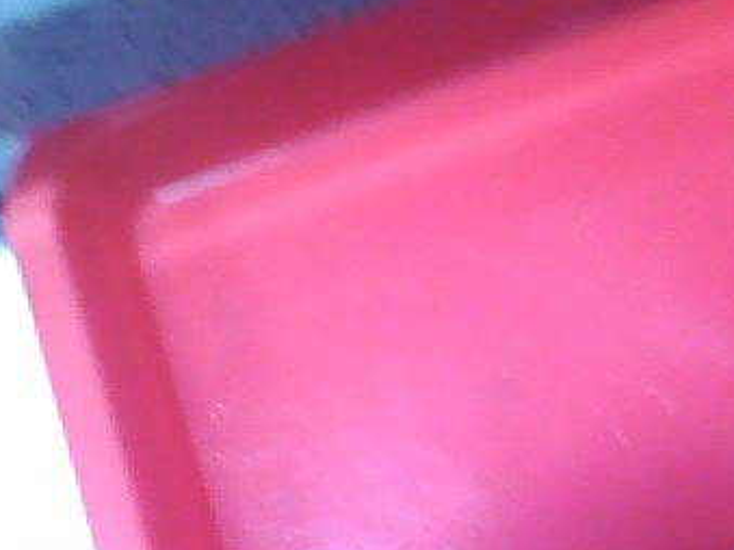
pixel (392, 191) distance from viewpoint: 0.295 metres.
distance camera to pixel (224, 304): 0.292 metres.
depth reading for pixel (635, 92): 0.294 metres.
